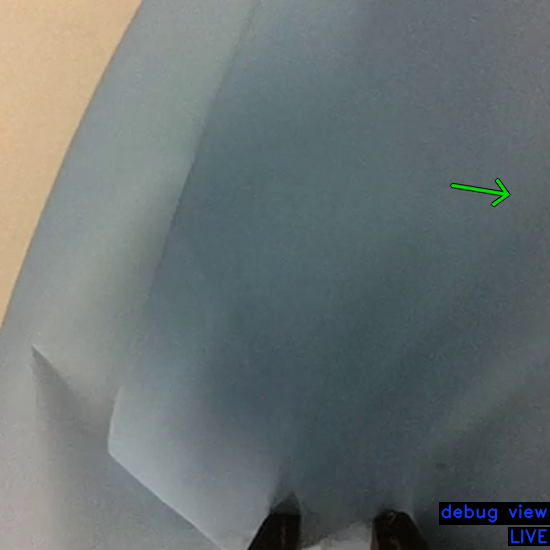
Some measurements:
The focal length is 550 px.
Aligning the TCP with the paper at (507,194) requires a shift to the right.
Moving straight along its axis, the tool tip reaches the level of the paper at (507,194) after 16 millimeters.
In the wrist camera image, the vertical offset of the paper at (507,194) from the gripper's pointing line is 60 millimeters up.
